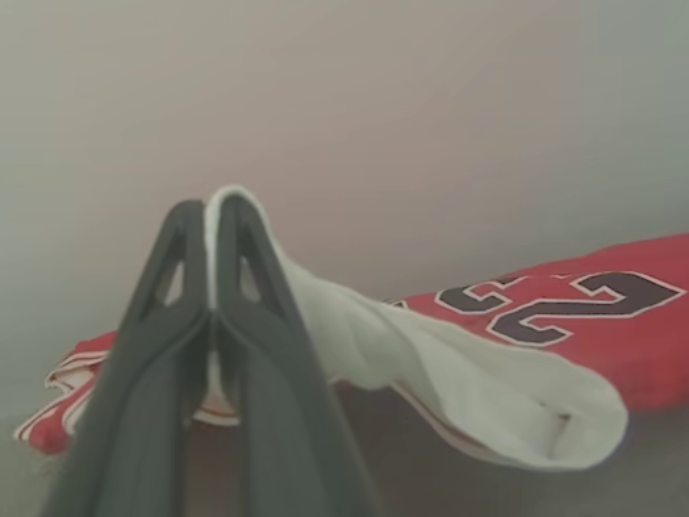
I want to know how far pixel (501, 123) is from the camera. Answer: about 0.513 meters
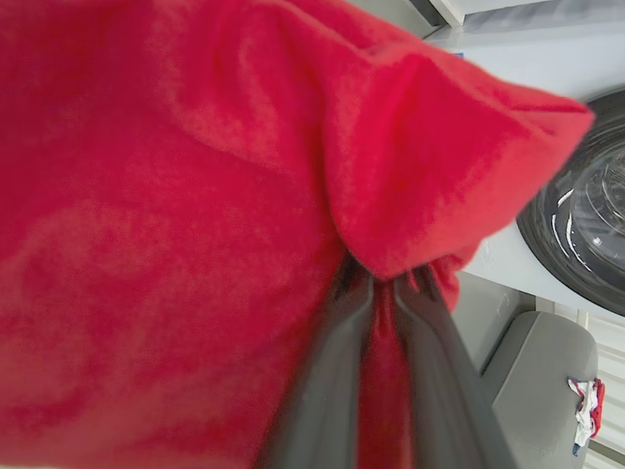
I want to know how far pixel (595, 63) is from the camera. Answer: about 0.495 meters
